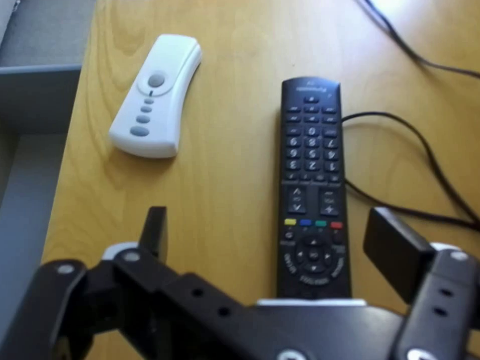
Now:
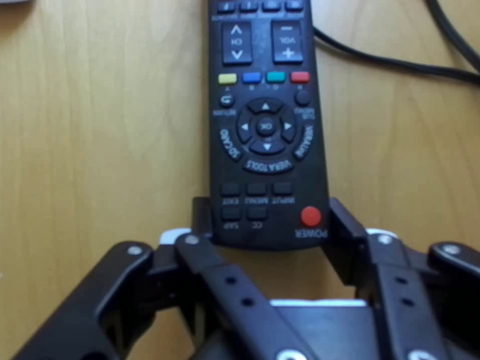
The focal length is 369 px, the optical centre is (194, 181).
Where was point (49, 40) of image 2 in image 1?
[184, 182]
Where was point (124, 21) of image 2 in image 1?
[232, 172]
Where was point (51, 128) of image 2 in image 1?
[185, 241]
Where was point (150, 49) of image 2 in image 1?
[249, 192]
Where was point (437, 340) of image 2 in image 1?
on the gripper
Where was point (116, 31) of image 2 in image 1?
[228, 179]
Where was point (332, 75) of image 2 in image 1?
hidden
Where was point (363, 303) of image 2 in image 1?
on the gripper
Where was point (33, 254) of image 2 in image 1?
hidden
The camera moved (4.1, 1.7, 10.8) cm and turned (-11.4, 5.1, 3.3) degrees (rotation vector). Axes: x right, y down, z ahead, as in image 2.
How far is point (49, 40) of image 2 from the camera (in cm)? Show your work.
Same point in image 1: (184, 182)
Lens distortion: small
Corrected for the turn = (184, 182) rotated by (11.4, -5.1, -3.3) degrees = (148, 109)
Shift in x = 148 - 49 = 99 px
Pixels from centre = 148 - 194 = -46 px
Depth = (focal length * move right - pixels from centre * move ahead) / shift = (369 * 4.1 - (-46) * 10.8) / 99 = (1512.9 - (-496.8)) / 99 = 2009.7 / 99 = 20.3 cm
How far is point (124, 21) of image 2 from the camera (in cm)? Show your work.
Same point in image 1: (232, 172)
Lens distortion: small
Corrected for the turn = (232, 172) rotated by (11.4, -5.1, -3.3) degrees = (197, 96)
Shift in y = 96 - 21 = 75 px
Pixels from centre = 96 - 181 = -85 px
Depth = (focal length * move down - pixels from centre * move ahead) / shift = (369 * 1.7 - (-85) * 10.8) / 75 = (627.3 - (-918)) / 75 = 1545.3 / 75 = 20.6 cm
